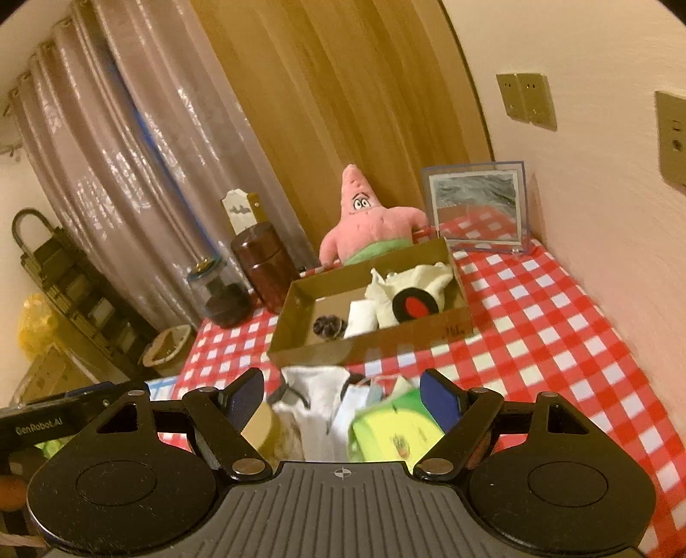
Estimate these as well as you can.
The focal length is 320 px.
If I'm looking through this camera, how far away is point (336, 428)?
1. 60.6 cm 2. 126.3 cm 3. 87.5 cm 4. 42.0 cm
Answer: 4. 42.0 cm
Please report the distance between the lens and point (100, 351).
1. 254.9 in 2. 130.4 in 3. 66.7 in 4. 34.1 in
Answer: 3. 66.7 in
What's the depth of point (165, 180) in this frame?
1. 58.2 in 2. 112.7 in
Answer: 1. 58.2 in
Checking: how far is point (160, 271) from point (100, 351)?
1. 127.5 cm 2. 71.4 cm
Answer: 2. 71.4 cm
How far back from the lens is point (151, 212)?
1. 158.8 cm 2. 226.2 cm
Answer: 1. 158.8 cm
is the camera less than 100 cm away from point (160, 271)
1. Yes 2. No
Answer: 2. No
